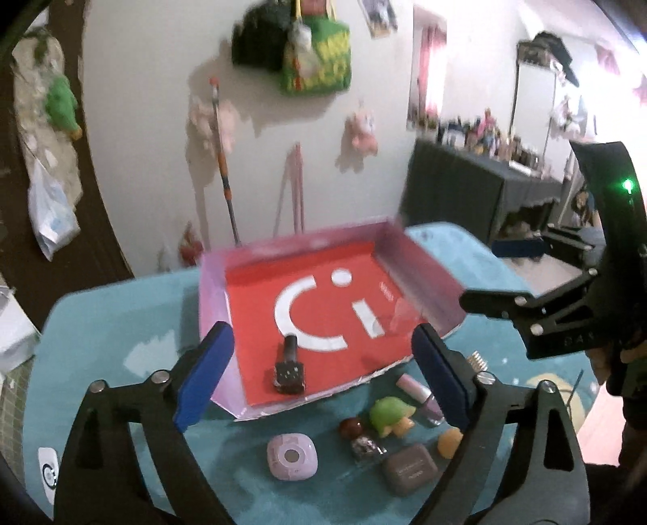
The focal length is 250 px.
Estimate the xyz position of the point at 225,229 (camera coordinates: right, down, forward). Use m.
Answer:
(-0.525, -0.158, 1.297)

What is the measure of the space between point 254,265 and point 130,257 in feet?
4.118

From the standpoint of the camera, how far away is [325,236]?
1.310ft

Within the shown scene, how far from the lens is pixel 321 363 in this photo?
0.279 meters

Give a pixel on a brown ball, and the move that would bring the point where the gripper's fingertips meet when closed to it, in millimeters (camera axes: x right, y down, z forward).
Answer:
(351, 427), offset (29, 128, 68)

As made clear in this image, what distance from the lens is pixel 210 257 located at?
339 millimetres

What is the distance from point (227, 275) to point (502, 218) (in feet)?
4.084

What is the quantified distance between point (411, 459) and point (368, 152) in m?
1.349

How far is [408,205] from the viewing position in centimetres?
161.6

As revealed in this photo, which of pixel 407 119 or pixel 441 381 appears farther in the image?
pixel 407 119

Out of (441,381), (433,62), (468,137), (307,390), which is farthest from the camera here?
(468,137)

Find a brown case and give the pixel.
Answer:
[409,469]

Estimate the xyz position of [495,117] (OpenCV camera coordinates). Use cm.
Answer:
(148.3, -120.1, 148.9)

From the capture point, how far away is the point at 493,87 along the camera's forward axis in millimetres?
1305

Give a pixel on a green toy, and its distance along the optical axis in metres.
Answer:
[390,414], 0.201 metres

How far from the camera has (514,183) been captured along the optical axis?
936 millimetres

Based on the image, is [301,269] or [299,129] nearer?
[301,269]

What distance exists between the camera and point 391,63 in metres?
1.039

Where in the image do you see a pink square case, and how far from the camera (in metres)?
[292, 456], 0.172 metres

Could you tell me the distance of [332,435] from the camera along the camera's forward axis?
209 mm

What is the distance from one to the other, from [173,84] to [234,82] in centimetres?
28.6
